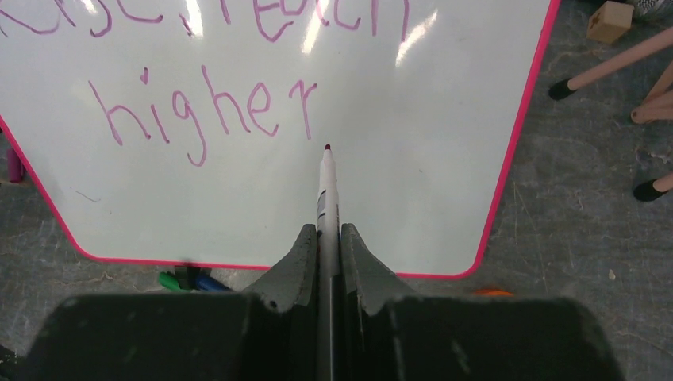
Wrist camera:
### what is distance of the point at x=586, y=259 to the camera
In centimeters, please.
Depth: 37 cm.

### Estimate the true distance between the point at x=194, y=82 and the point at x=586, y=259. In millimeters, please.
About 421 mm.

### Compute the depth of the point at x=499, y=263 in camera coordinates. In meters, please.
The camera is 0.37 m from the point at x=499, y=263.

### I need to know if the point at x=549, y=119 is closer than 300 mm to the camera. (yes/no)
No.

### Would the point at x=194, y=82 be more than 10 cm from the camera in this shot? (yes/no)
Yes.

